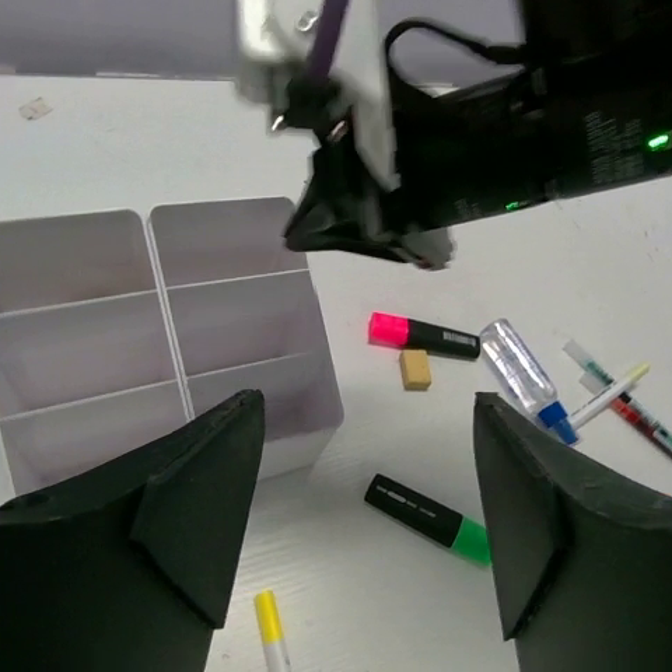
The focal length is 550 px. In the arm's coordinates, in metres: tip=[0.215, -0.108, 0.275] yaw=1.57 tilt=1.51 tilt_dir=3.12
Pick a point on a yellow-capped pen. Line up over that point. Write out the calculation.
Yellow-capped pen: pixel (266, 609)
Spot straight below the gripper: (252, 592)
Gap right in the picture ≈ 0.010 m
Gap up in the picture ≈ -0.010 m
Picture right, in the arm's axes = (cos(yaw), sin(yaw)) = (cos(1.57), sin(1.57)) = (0.001, 1.000)
Picture up, in the arm's axes = (-sin(yaw), cos(yaw)) = (-1.000, 0.001)
Move = gap right × picture right + gap up × picture up = 0.010 × (0.001, 1.000) + (-0.010) × (-1.000, 0.001) = (0.010, 0.010) m
New position = tip + move = (0.215, -0.108) + (0.010, 0.010) = (0.225, -0.098) m
Length of the move = √(0.010² + 0.010²) = 0.014 m
Lined up to begin with (within 0.02 m)? 0.014 < 0.02, so yes
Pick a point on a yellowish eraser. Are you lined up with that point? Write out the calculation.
Yellowish eraser: pixel (413, 360)
Spot straight below the gripper: (252, 592)
Gap right in the picture ≈ 0.110 m
Gap up in the picture ≈ 0.192 m
Picture right, in the arm's axes = (cos(yaw), sin(yaw)) = (cos(1.57), sin(1.57)) = (0.001, 1.000)
Picture up, in the arm's axes = (-sin(yaw), cos(yaw)) = (-1.000, 0.001)
Move = gap right × picture right + gap up × picture up = 0.110 × (0.001, 1.000) + 0.192 × (-1.000, 0.001) = (-0.192, 0.110) m
New position = tip + move = (0.215, -0.108) + (-0.192, 0.110) = (0.023, 0.002) m
Length of the move = √((-0.192)² + 0.110²) = 0.221 m
Lined up (within 0.02 m)? 0.221 ≥ 0.02, so no
